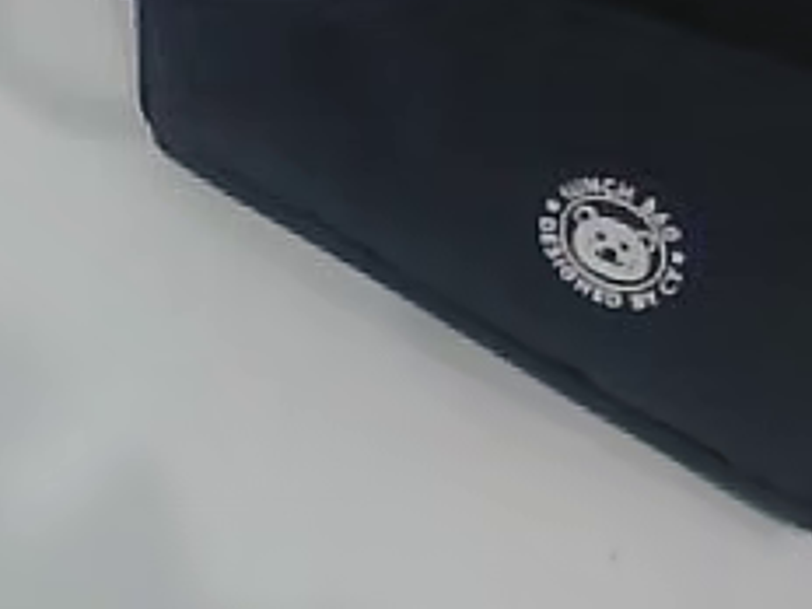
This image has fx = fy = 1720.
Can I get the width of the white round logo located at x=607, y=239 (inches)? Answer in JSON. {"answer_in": 1.3}
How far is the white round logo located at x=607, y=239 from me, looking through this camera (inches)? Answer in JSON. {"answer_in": 14.2}
